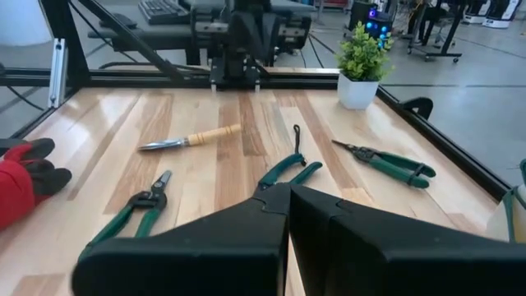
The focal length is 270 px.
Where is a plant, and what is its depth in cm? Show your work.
Pixel: (362, 58)
Endpoints: (341, 46), (384, 61)
Size in the image = √((384 - 341)² + (61 - 46)²) = 46 px
Physical size ≈ 9.3 cm
Distance = focal length · physical size / size in the image = 270 · 9.3 / 46 = 54.6 cm
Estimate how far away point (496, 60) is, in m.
4.17
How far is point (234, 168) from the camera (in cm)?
40.7
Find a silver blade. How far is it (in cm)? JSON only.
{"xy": [170, 143], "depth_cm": 43.5}
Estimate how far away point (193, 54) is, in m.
0.93
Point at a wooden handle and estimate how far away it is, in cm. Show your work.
Pixel: (200, 138)
Endpoints: (188, 141), (240, 128)
Size in the image = √((240 - 188)² + (141 - 128)²) = 54 px
Physical size ≈ 9.0 cm
Distance = focal length · physical size / size in the image = 270 · 9.0 / 54 = 45.0 cm
